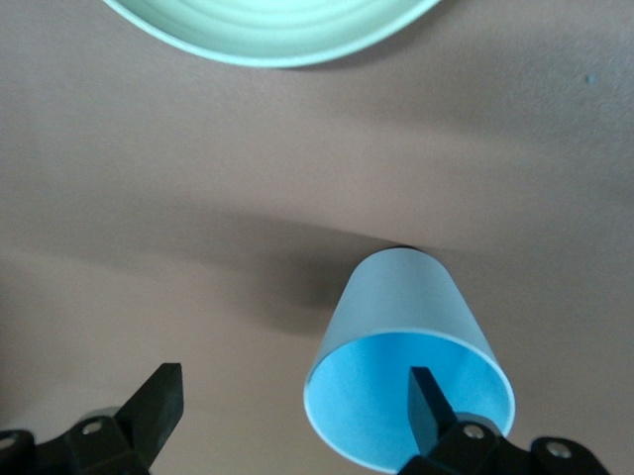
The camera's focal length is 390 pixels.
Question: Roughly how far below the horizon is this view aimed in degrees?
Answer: 63

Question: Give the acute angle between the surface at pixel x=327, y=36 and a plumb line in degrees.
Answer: 36

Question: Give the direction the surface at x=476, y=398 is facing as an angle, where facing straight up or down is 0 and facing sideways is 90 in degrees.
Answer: 88

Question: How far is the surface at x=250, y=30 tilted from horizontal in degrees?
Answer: 42

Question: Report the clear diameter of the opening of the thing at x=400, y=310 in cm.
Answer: 7

